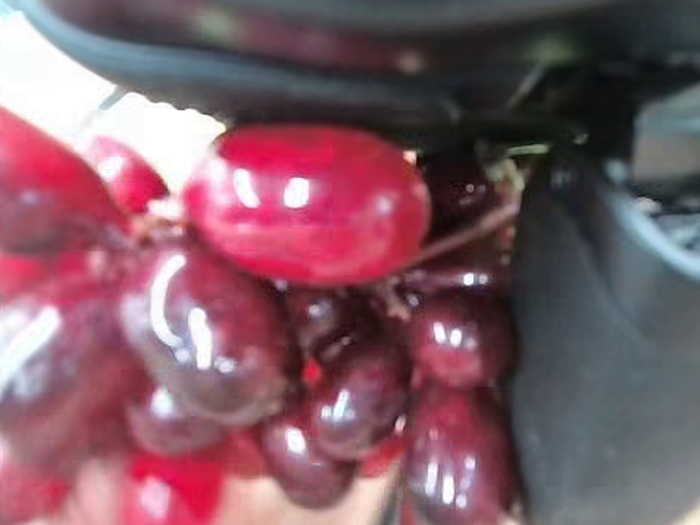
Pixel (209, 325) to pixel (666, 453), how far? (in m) 0.068 meters.
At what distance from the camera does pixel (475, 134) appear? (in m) 0.069 meters.
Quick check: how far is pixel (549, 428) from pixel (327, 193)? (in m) 0.048 meters.
